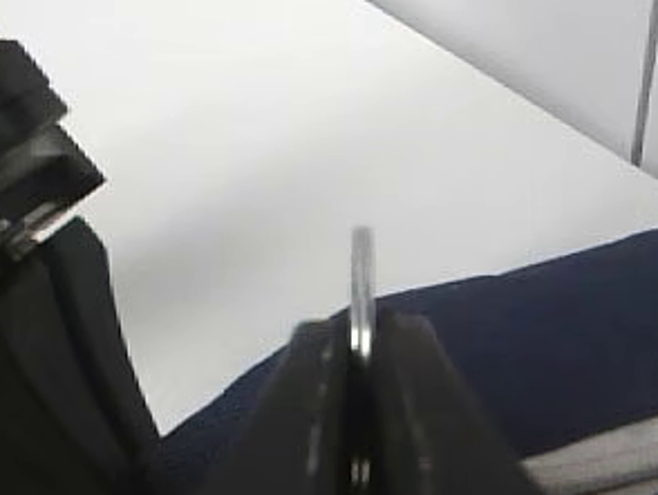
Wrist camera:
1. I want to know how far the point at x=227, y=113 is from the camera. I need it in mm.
633 millimeters
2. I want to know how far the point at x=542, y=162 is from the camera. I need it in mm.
568 millimeters
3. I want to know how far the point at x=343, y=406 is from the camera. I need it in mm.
98 millimeters
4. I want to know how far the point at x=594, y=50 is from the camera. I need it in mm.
530 millimeters
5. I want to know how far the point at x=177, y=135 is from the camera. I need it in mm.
625 millimeters
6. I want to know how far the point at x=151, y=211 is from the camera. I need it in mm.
584 millimeters
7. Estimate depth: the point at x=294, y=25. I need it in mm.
684 millimeters
